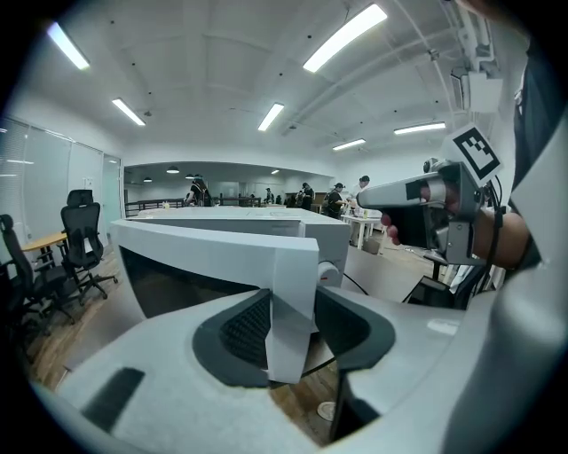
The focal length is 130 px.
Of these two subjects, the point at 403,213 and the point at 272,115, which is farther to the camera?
the point at 272,115

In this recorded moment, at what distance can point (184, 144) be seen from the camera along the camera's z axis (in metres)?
3.089

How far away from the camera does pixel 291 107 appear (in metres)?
2.973

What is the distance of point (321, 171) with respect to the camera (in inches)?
223.25

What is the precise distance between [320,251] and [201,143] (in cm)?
490.2

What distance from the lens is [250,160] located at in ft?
13.885

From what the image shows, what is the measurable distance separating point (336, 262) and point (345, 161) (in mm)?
6668

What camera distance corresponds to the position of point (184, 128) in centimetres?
291.1

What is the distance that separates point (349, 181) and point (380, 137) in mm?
2238

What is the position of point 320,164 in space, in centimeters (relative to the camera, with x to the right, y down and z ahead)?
(145.4, -271.4, 556.5)

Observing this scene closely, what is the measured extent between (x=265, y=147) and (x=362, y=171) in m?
3.997

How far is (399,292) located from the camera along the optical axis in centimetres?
37.2

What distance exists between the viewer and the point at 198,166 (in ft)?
15.896

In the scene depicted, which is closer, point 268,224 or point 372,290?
point 268,224

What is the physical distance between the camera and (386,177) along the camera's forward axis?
13.883ft

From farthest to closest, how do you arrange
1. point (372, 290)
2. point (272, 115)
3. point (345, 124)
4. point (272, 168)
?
point (272, 168) → point (345, 124) → point (272, 115) → point (372, 290)

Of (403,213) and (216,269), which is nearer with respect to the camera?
(216,269)

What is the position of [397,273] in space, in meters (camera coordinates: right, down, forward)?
(0.496, 0.220, 0.492)

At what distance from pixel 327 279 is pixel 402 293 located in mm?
422

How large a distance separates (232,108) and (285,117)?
1.542 metres

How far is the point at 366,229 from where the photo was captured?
10.553 feet

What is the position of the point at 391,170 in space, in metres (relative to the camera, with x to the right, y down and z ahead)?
(3.827, -2.028, 4.024)

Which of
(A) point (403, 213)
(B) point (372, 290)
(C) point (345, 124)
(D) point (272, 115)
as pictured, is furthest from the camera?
(C) point (345, 124)
